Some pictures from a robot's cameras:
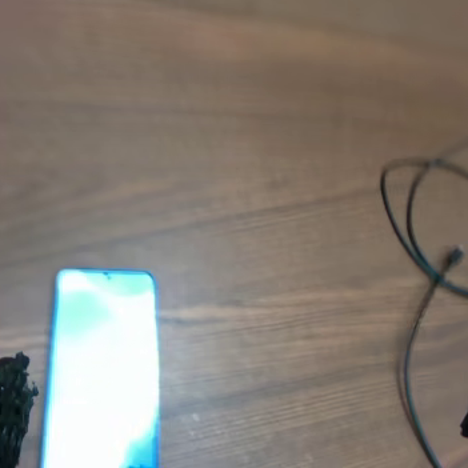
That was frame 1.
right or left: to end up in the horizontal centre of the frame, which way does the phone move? right
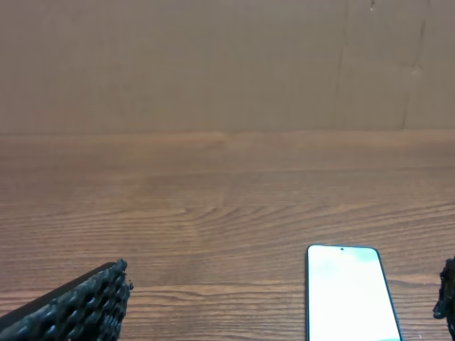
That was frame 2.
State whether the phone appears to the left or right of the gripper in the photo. right
